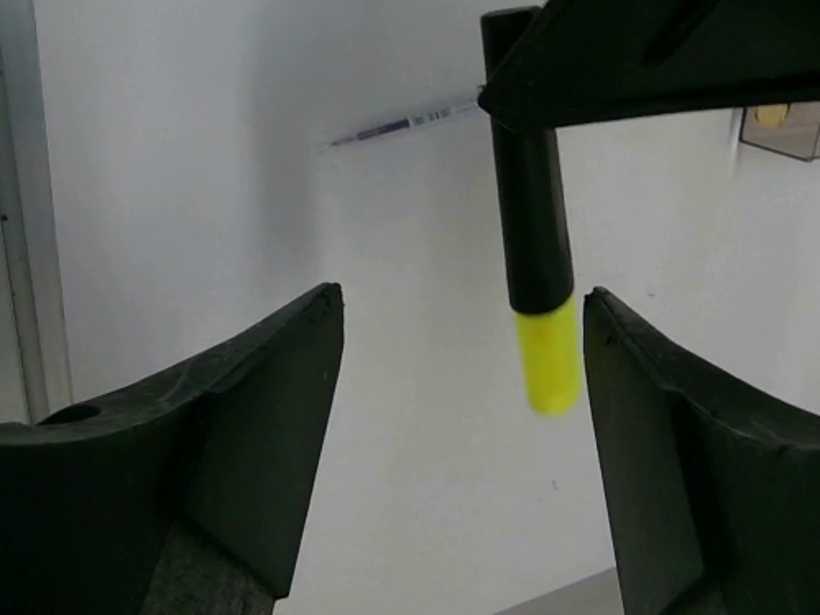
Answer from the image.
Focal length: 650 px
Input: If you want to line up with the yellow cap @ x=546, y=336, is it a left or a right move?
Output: My answer: right.
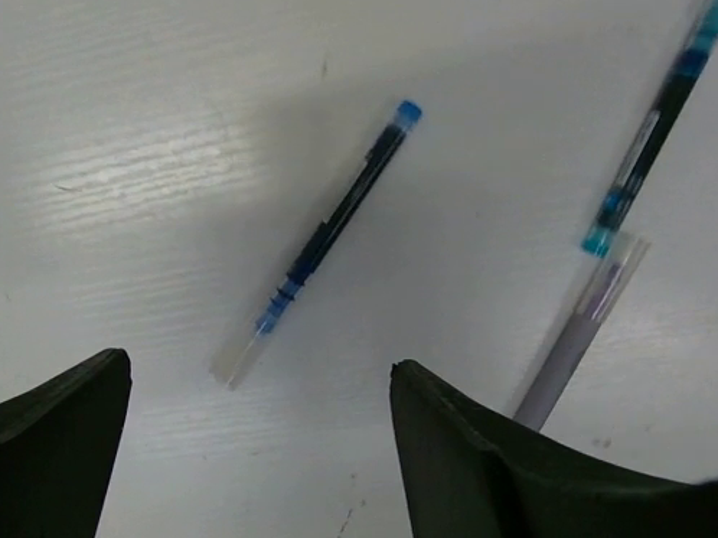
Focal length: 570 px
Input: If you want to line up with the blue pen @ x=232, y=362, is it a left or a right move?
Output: My answer: left.
